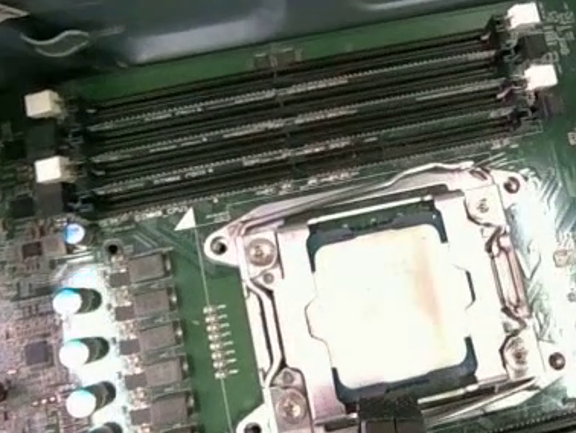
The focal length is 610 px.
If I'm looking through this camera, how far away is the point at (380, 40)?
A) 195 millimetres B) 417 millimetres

A

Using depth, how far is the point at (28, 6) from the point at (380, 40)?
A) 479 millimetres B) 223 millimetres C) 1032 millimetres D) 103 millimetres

D

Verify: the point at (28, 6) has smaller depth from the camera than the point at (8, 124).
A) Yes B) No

A

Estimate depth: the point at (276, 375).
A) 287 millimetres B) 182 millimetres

B

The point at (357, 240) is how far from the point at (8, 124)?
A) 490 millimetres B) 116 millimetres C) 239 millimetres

B

